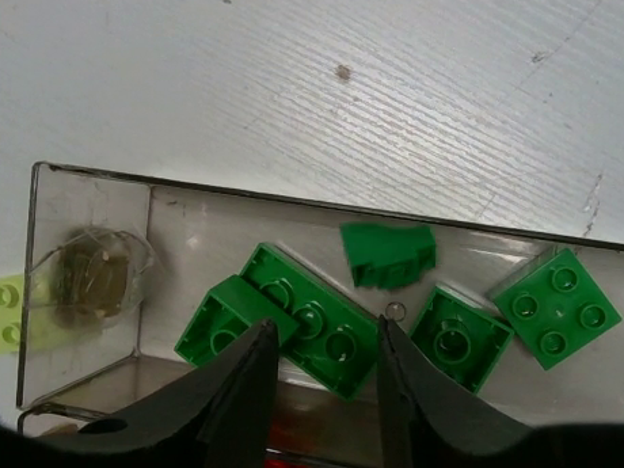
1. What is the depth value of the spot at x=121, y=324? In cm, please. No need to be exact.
About 22 centimetres.
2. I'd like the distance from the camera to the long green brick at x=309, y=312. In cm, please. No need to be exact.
About 21 centimetres.
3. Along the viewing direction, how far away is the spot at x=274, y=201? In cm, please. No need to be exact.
About 22 centimetres.
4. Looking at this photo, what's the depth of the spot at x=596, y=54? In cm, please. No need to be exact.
About 19 centimetres.
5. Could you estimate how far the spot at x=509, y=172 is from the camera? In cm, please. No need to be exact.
About 20 centimetres.
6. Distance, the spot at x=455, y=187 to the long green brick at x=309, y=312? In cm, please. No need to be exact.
About 7 centimetres.
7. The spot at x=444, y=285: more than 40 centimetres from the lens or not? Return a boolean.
False
